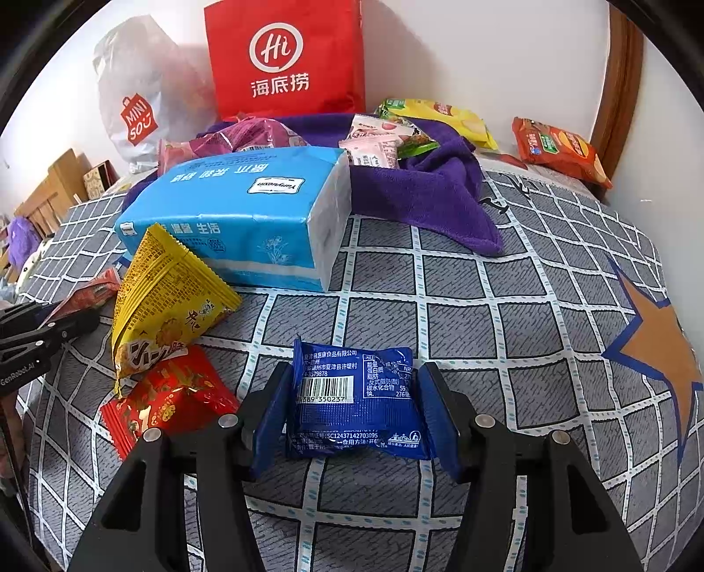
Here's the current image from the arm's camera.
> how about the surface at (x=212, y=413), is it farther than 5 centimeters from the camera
yes
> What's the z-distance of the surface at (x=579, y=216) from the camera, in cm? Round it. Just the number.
21
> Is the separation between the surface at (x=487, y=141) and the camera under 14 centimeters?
no
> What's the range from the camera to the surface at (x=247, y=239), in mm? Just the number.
122
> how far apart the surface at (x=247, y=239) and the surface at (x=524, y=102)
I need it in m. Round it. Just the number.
0.52
